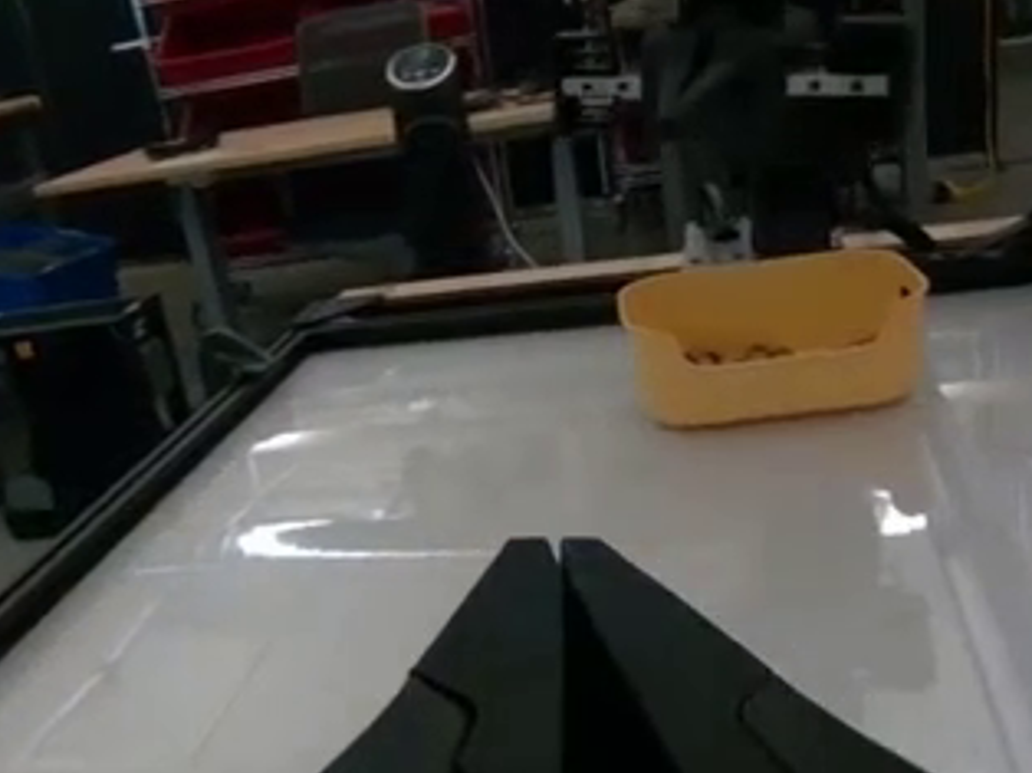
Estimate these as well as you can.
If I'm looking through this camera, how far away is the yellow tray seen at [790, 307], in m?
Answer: 0.608 m
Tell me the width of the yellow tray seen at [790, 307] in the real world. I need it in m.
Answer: 0.145 m
